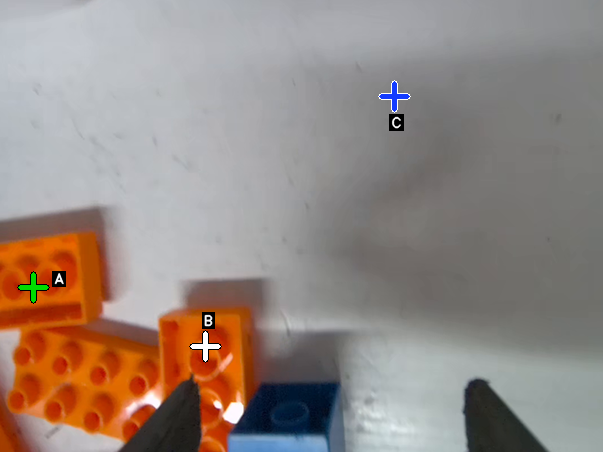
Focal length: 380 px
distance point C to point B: 11.1 cm
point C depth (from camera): 13.5 cm
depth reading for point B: 14.9 cm
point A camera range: 16.5 cm
